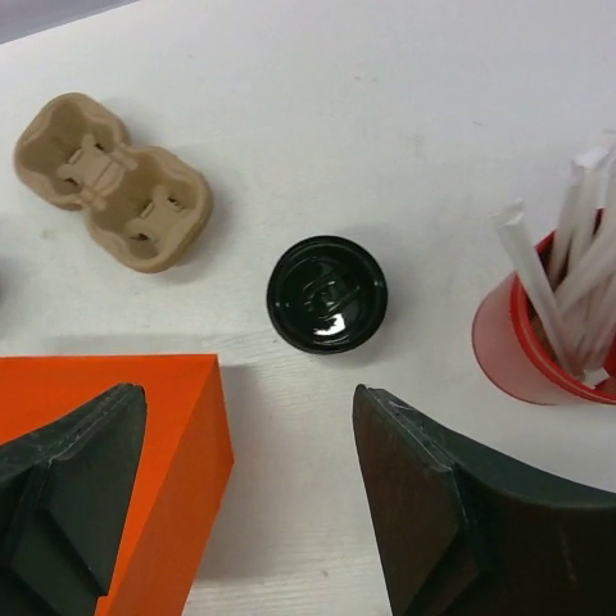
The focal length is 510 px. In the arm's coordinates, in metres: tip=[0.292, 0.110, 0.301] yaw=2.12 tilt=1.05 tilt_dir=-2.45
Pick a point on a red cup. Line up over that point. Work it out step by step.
Red cup: at (510, 352)
Spot straight below the gripper: (327, 384)
Gap right in the image ≈ 0.124 m
Gap up in the image ≈ 0.018 m
Image right, in the arm's axes = (cos(yaw), sin(yaw)) = (cos(2.12), sin(2.12)) = (-0.522, 0.853)
Image up, in the arm's axes = (-sin(yaw), cos(yaw)) = (-0.853, -0.522)
Move = gap right × image right + gap up × image up = 0.124 × (-0.522, 0.853) + 0.018 × (-0.853, -0.522) = (-0.080, 0.096) m
New position = tip + move = (0.292, 0.110) + (-0.080, 0.096) = (0.212, 0.206) m
Length of the move = √((-0.080)² + 0.096²) = 0.125 m
Lined up before the move (within 0.02 m)? 0.125 ≥ 0.02, so no
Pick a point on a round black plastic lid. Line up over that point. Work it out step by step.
Round black plastic lid: at (326, 300)
Spot straight below the gripper: (327, 384)
Gap right in the image ≈ 0.005 m
Gap up in the image ≈ 0.064 m
Image right, in the arm's axes = (cos(yaw), sin(yaw)) = (cos(2.12), sin(2.12)) = (-0.522, 0.853)
Image up, in the arm's axes = (-sin(yaw), cos(yaw)) = (-0.853, -0.522)
Move = gap right × image right + gap up × image up = 0.005 × (-0.522, 0.853) + 0.064 × (-0.853, -0.522) = (-0.057, -0.029) m
New position = tip + move = (0.292, 0.110) + (-0.057, -0.029) = (0.235, 0.081) m
Length of the move = √((-0.057)² + (-0.029)²) = 0.064 m
Lined up before the move (within 0.02 m)? 0.064 ≥ 0.02, so no
